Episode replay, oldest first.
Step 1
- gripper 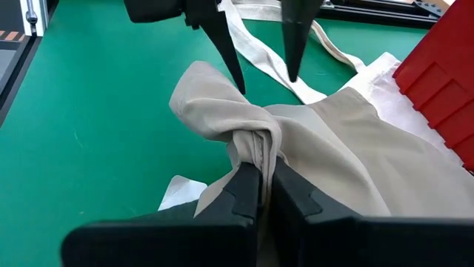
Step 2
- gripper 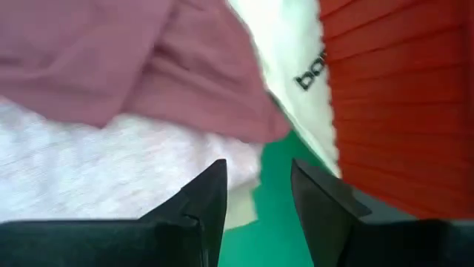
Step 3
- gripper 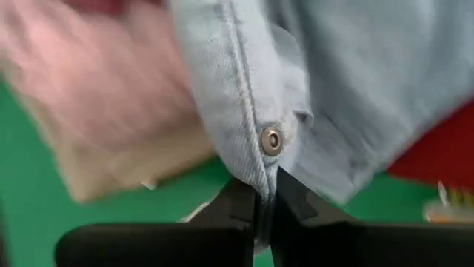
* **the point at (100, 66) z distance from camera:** 20 centimeters.
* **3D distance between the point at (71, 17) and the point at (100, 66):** 5 centimeters.
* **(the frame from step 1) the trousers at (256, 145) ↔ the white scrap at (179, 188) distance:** 15 centimeters.
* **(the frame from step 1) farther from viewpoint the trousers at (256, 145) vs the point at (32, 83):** The point at (32, 83).
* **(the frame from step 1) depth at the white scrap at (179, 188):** 22 centimeters.
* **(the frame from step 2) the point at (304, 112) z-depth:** 35 centimeters.
